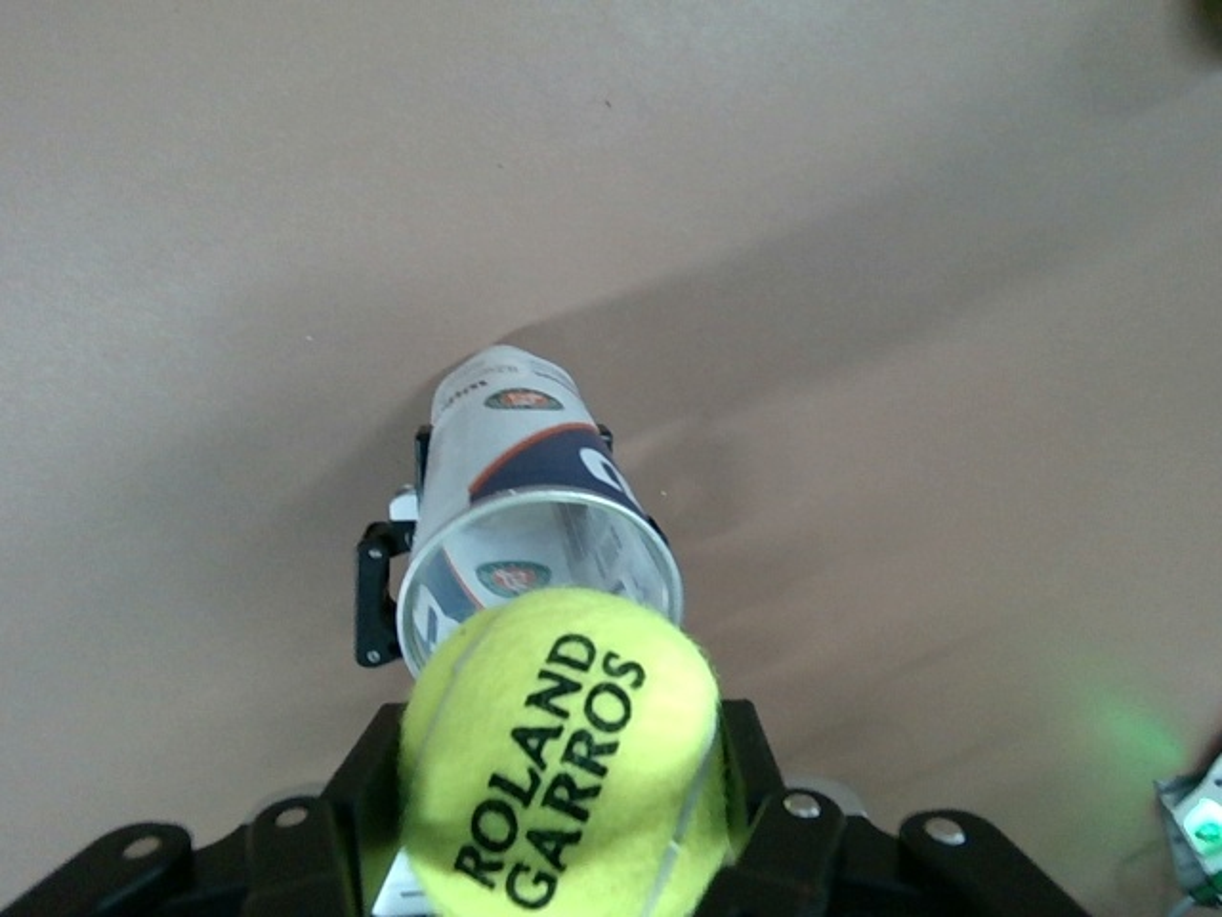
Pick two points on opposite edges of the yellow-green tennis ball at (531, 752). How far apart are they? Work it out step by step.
Physical span ~ 5.7 cm
Endpoints: (401, 752), (720, 752)
Apparent span = 720 - 401 = 319 px
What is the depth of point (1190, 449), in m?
0.44
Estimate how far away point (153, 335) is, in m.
0.34
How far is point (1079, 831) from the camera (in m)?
0.57
